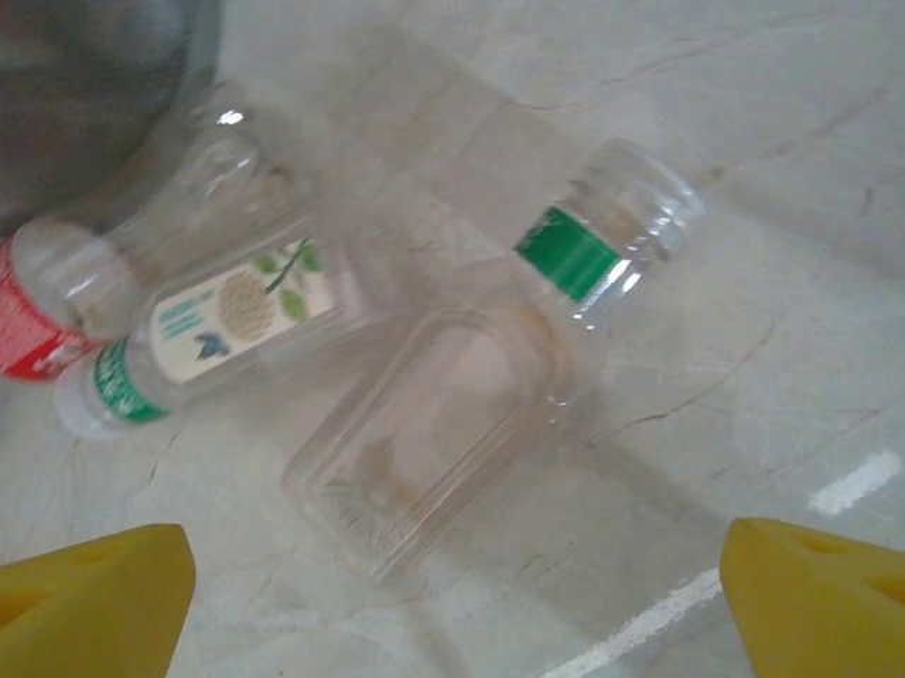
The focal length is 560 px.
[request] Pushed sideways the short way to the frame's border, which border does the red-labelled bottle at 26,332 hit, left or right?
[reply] left
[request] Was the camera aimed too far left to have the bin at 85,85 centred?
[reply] no
